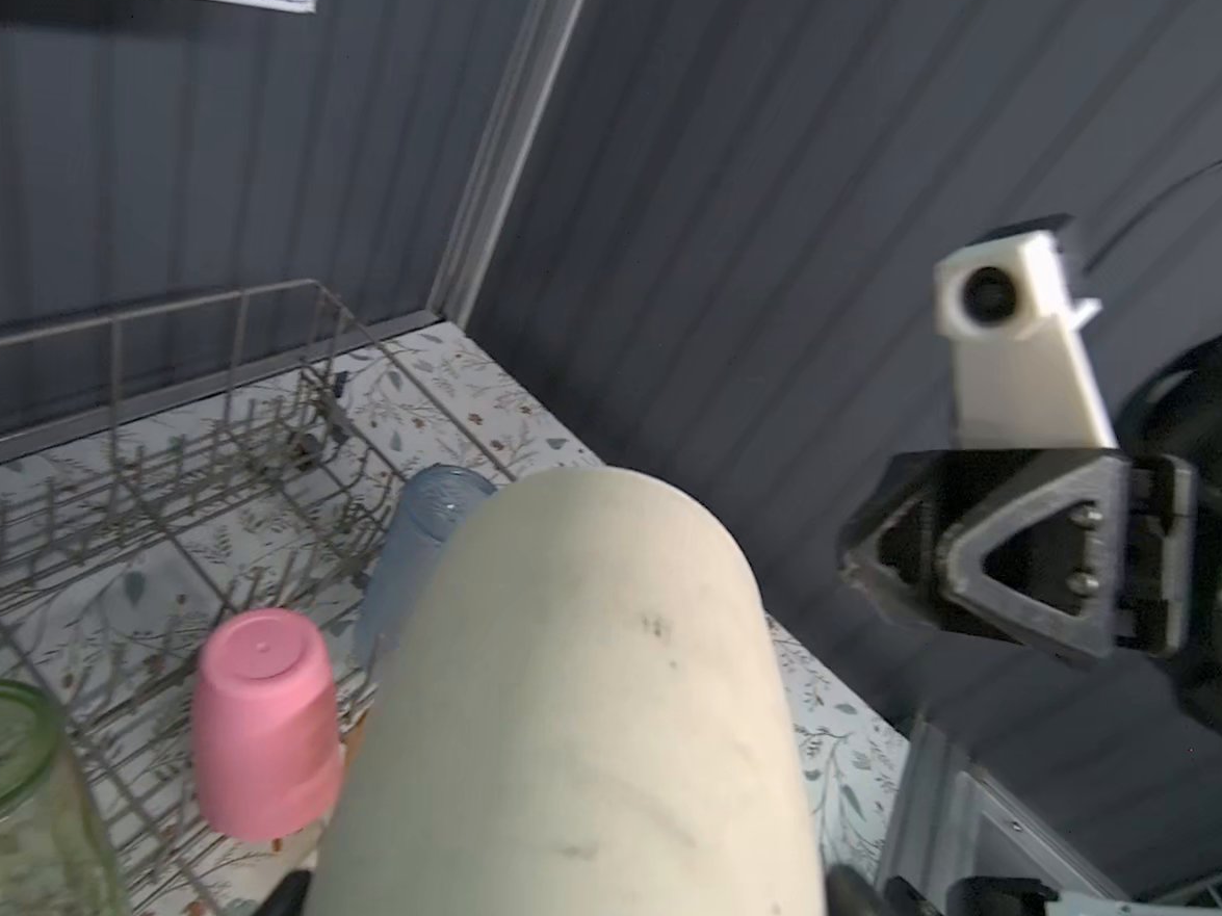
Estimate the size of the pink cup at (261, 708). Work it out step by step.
Real size ≈ 12.0 cm
Opposite edges: (252, 610), (275, 838)
Size in pixels = √((275 − 252)² + (838 − 610)²) = 229 px
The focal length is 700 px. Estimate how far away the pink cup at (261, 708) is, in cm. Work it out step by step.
Distance from the camera = focal length × real size ÷ size in pixels = 700 × 12.0 ÷ 229 = 36.7 cm
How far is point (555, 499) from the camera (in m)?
0.119
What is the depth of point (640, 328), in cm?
79.4
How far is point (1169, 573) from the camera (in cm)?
23.8
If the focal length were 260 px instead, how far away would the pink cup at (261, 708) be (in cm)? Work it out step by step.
Distance from the camera = focal length × real size ÷ size in pixels = 260 × 12.0 ÷ 229 = 13.6 cm
